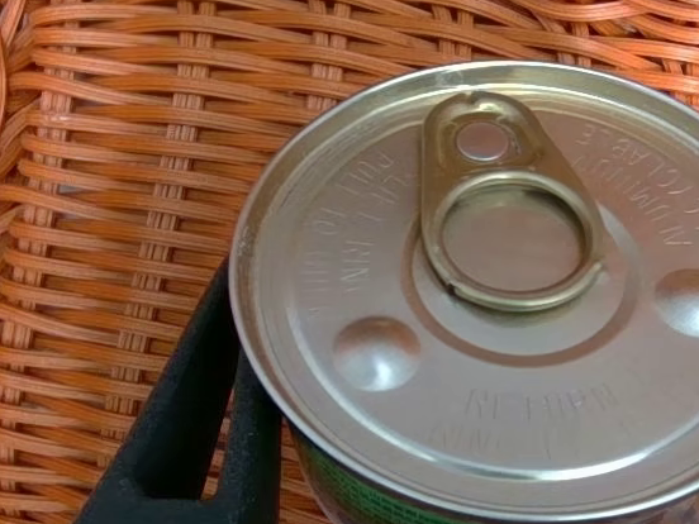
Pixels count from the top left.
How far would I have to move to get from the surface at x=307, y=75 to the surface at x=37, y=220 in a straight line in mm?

58

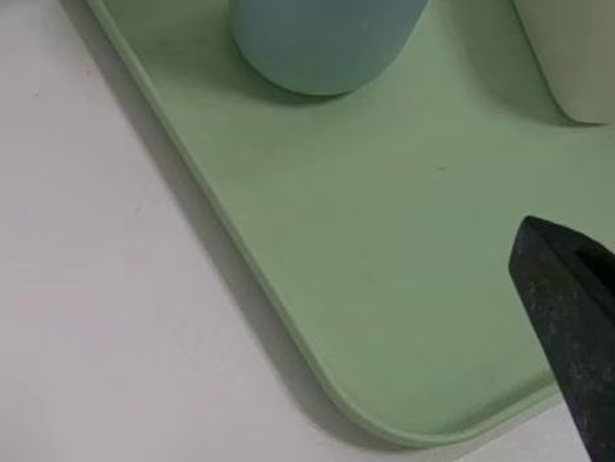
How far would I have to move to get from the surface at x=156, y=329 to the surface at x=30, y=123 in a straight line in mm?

92

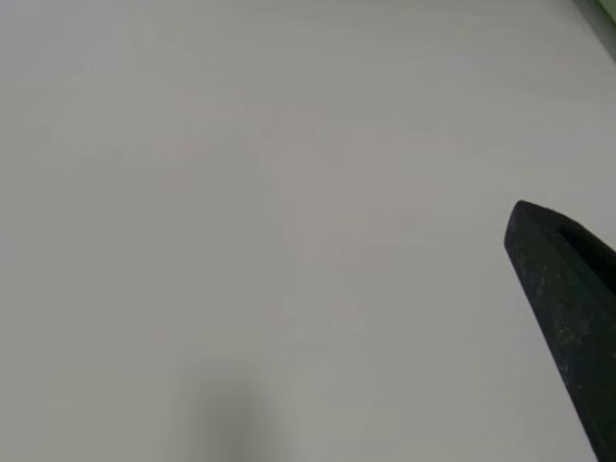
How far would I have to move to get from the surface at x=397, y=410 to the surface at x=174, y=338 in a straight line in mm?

70

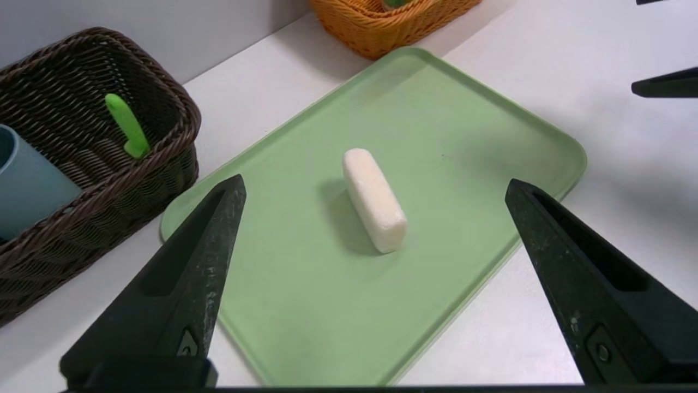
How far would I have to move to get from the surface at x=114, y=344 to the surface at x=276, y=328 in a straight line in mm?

252

